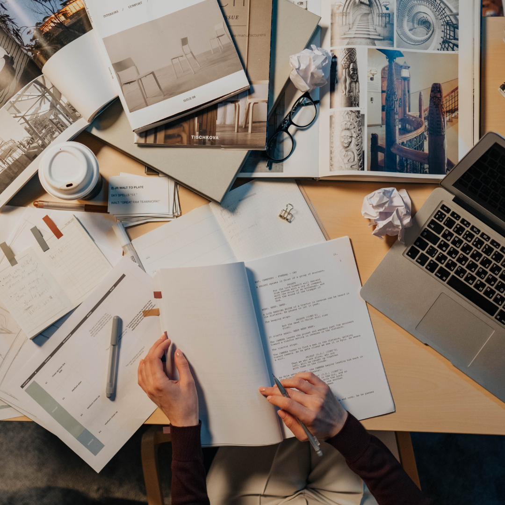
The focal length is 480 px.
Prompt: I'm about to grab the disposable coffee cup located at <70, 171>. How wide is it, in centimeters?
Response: 8.8 centimeters

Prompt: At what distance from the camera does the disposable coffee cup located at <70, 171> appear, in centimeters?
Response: 71.8 centimeters

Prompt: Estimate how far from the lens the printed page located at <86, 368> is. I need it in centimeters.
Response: 76.1 centimeters

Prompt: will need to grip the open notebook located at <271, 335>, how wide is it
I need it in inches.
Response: 13.4 inches

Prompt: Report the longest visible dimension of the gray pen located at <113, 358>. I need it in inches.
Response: 5.1 inches

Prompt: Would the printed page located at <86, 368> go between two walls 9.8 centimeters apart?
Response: no

